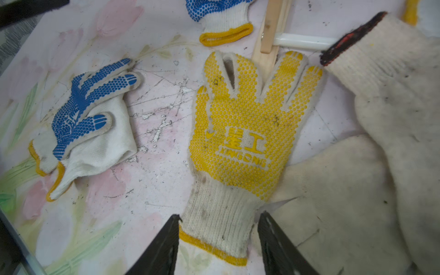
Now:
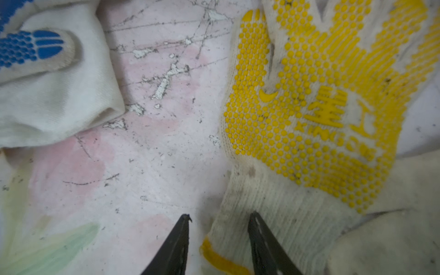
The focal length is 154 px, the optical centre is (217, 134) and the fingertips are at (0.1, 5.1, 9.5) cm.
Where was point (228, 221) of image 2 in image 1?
[190, 211]
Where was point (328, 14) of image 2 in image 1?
[236, 87]
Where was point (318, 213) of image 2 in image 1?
[239, 201]
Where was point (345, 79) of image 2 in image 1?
[242, 122]
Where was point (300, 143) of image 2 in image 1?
[221, 160]
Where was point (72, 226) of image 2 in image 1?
[107, 223]
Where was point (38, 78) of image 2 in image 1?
[94, 139]
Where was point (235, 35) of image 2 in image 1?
[194, 101]
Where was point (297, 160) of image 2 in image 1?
[220, 170]
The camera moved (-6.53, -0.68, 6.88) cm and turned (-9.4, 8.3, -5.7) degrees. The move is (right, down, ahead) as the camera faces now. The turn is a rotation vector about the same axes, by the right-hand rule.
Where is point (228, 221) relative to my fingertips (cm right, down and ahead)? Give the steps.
Same point in image 1: (190, 211)
Lens distortion: small
Without the rotation = (190, 211) rotated by (9.4, -8.3, 5.7) degrees = (163, 180)
Disparity in x = 163 − 228 = -65 px
Pixels from centre = 163 − 217 = -54 px
Depth = (focal length × move right − pixels from centre × move ahead) / disparity = (154 × (-6.53) − (-54) × 6.88) / (-65) = (-1005.62 − (-371.52)) / (-65) = -634.1 / (-65) = 9.8 cm
Right of the camera ≈ 0.7 cm
Down from the camera ≈ 5.2 cm
Offset = (right, down, depth) − fingertips = (0.7, 5.2, 9.8) − (0.1, 5.1, 9.5) = (0.6, 0.1, 0.3) cm
Between the fingers? yes
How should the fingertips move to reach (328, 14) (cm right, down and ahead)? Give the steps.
Same point in image 1: (236, 87)
Lens distortion: small
Without the rotation = (236, 87) rotated by (9.4, -8.3, 5.7) degrees = (220, 59)
Disparity in x = 220 − 328 = -108 px
Pixels from centre = 220 − 217 = 3 px
Depth = (focal length × move right − pixels from centre × move ahead) / disparity = (154 × (-6.53) − 3 × 6.88) / (-108) = (-1005.62 − 20.64) / (-108) = -1026.26 / (-108) = 9.5 cm
Right of the camera ≈ 6.9 cm
Down from the camera ≈ -7.0 cm
Offset = (right, down, depth) − fingertips = (6.9, -7.0, 9.5) − (0.1, 5.1, 9.5) = (6.8, -12.1, 0.0) cm
Between the fingers? no
